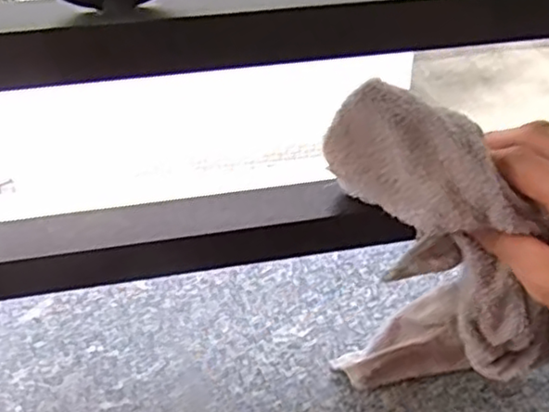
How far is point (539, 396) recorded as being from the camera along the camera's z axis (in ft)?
1.568

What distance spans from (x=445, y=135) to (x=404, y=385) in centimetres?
20.7

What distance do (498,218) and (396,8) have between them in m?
0.125

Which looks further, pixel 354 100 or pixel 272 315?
pixel 272 315

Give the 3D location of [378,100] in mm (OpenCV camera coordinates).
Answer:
(58, -59, 375)

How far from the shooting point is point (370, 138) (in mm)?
377

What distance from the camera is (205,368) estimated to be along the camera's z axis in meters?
0.504

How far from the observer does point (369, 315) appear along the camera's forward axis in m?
0.540

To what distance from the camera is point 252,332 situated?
528 mm

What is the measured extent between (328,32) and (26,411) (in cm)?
33.5

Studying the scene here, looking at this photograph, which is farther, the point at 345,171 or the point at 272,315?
the point at 272,315

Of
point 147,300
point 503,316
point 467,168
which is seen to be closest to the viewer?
point 467,168

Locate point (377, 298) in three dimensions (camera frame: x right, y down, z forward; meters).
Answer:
(0.085, 0.076, 0.552)

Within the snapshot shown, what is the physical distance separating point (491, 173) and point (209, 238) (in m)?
0.168

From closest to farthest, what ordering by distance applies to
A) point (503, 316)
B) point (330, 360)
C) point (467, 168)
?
point (467, 168)
point (503, 316)
point (330, 360)

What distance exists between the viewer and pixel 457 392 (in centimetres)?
48.2

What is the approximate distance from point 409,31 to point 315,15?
0.050 m

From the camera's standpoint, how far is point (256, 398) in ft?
1.580

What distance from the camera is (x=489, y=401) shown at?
476 millimetres

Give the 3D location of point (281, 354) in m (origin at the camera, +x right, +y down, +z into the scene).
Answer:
(0.005, 0.112, 0.511)

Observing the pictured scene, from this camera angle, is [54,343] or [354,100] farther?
[54,343]

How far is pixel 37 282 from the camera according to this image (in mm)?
398

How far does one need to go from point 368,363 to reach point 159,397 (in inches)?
5.95
